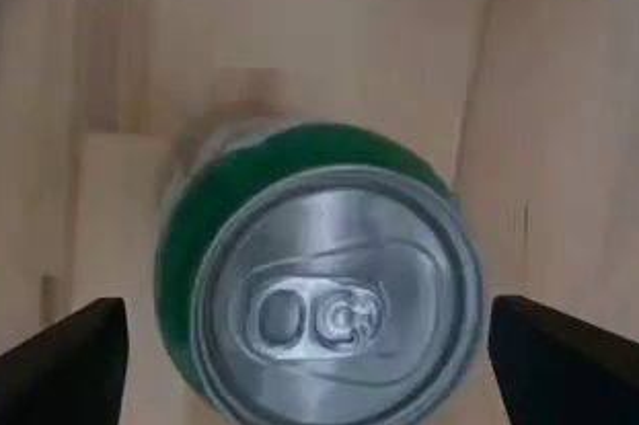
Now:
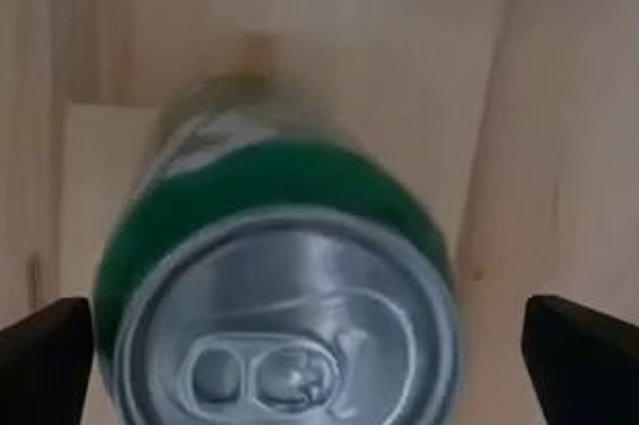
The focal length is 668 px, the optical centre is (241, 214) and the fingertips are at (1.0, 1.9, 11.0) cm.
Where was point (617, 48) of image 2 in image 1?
[580, 74]
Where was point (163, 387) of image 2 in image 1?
[231, 331]
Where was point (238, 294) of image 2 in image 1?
[298, 242]
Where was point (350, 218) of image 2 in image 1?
[391, 176]
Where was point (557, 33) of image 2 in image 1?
[525, 66]
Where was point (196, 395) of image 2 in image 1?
[262, 336]
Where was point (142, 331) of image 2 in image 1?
[214, 280]
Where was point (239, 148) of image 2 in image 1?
[283, 129]
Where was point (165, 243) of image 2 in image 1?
[240, 198]
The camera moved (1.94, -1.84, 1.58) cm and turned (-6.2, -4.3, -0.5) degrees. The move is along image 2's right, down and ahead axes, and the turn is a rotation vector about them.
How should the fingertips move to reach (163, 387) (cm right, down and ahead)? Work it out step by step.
Same point in image 1: (231, 331)
Lens distortion: small
Corrected for the turn = (231, 331) rotated by (6.2, 4.3, 0.5) degrees = (280, 258)
Disparity in y = 258 − 387 = -129 px
Pixels from centre = 258 − 214 = 44 px
Depth = (focal length × move down − pixels from centre × move ahead) ÷ disparity = (668 × (-1.84) − 44 × 1.58) ÷ (-129) = (-1229.12 − 69.52) ÷ (-129) = -1298.64 ÷ (-129) = 10.1 cm
Right of the camera = (x − centre x) × depth ÷ focal length = (163 − 241) × 10.1 ÷ 668 = -1.2 cm
Down from the camera = (y − centre y) × depth ÷ focal length = (387 − 214) × 10.1 ÷ 668 = 2.6 cm
Offset = (right, down, depth) − fingertips = (-1.2, 2.6, 10.1) − (1.0, 1.9, 11.0) = (-2.2, 0.7, -0.9) cm
Between the fingers? maybe
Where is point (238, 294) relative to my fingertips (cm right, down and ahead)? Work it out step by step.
Same point in image 1: (298, 242)
Lens distortion: small
Corrected for the turn = (298, 242) rotated by (6.2, 4.3, 0.5) degrees = (349, 170)
Disparity in y = 170 − 294 = -124 px
Pixels from centre = 170 − 214 = -44 px
Depth = (focal length × move down − pixels from centre × move ahead) ÷ disparity = (668 × (-1.84) − (-44) × 1.58) ÷ (-124) = (-1229.12 − (-69.52)) ÷ (-124) = -1159.6 ÷ (-124) = 9.4 cm
Right of the camera = (x − centre x) × depth ÷ focal length = (238 − 241) × 9.4 ÷ 668 = 0.0 cm
Down from the camera = (y − centre y) × depth ÷ focal length = (294 − 214) × 9.4 ÷ 668 = 1.1 cm
Offset = (right, down, depth) − fingertips = (0.0, 1.1, 9.4) − (1.0, 1.9, 11.0) = (-1.0, -0.8, -1.6) cm
Between the fingers? maybe
